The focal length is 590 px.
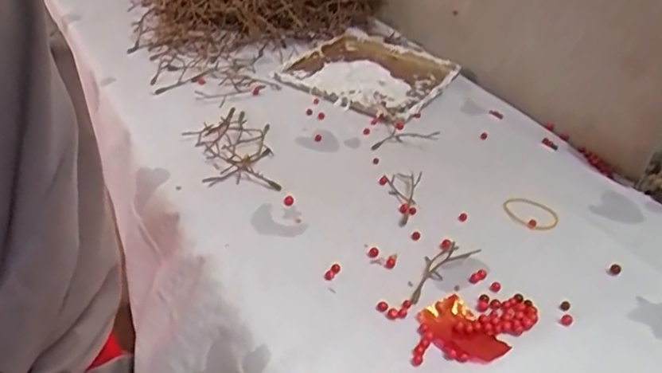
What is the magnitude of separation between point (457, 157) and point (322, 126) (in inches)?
6.17

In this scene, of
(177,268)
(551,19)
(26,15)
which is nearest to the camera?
(26,15)

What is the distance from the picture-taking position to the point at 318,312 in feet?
1.408

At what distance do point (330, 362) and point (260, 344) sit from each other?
0.162 feet

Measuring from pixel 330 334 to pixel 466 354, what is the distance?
9.5 centimetres

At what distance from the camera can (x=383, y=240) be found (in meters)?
0.505

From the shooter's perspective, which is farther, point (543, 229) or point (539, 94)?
point (539, 94)

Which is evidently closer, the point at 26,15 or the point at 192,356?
the point at 26,15

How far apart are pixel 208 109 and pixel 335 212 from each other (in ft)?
0.729

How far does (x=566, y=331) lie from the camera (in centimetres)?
43.2

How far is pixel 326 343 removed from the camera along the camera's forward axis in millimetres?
401

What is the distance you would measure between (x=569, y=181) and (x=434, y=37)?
1.351 ft

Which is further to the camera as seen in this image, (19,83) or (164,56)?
(164,56)

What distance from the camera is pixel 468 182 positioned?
0.585m

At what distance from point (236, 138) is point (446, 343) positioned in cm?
31.3

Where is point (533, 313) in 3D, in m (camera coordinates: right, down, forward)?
(0.151, 0.094, 0.435)

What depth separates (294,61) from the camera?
79.5cm

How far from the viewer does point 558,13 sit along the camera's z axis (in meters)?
0.574

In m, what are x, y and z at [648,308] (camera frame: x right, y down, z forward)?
(0.255, 0.098, 0.472)

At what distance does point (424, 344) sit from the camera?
41.0 centimetres

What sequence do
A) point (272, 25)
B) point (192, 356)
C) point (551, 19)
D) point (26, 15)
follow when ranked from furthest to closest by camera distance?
point (272, 25)
point (551, 19)
point (192, 356)
point (26, 15)

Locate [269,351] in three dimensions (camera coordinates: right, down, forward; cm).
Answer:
(-4.1, 11.1, 39.4)

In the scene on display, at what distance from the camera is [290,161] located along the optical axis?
1.953ft
